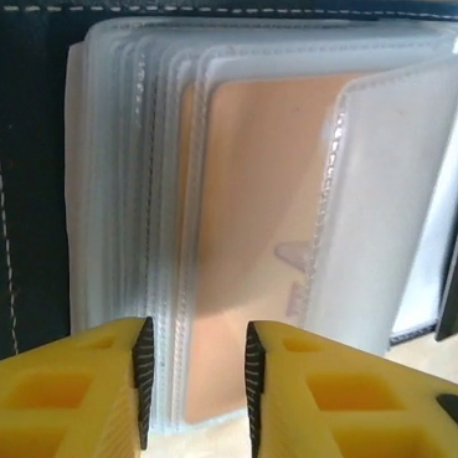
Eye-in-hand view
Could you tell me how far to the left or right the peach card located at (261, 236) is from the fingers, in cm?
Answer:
About 1.2 cm right, I think.
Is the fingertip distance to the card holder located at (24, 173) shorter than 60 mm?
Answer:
yes
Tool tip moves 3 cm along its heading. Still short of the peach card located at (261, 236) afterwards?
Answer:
no
